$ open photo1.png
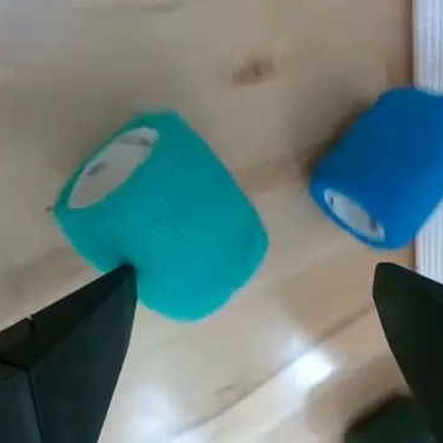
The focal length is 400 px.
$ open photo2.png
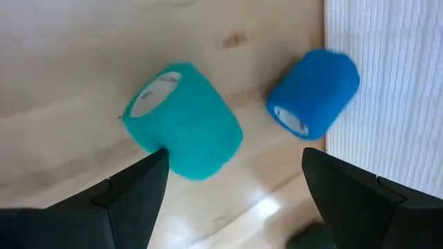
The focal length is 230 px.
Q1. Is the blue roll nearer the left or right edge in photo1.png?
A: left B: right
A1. B

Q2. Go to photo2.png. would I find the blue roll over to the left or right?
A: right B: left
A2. A

